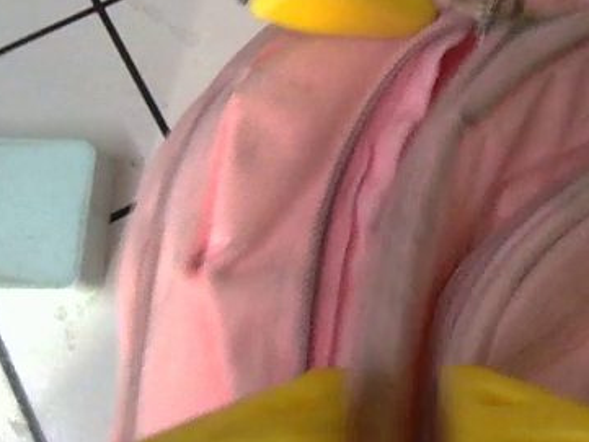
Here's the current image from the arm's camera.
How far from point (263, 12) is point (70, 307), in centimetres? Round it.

Around 19 centimetres.

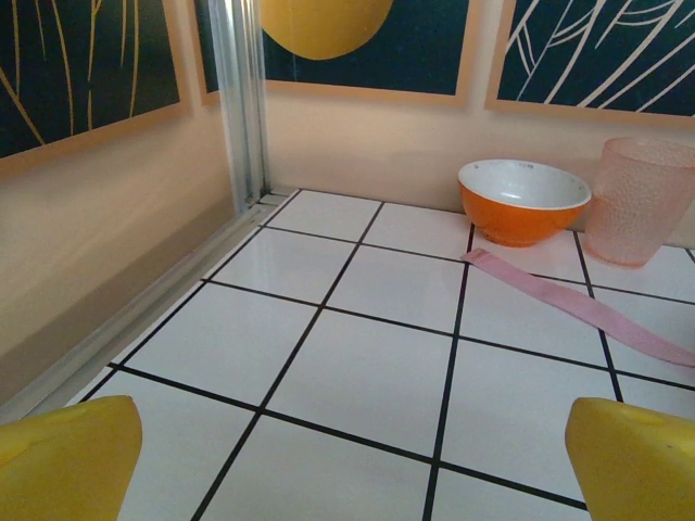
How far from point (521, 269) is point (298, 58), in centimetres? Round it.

Around 33 centimetres.

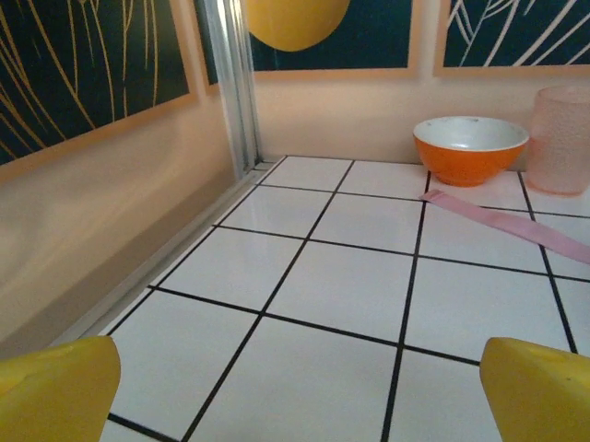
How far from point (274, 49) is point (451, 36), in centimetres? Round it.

Around 23 centimetres.

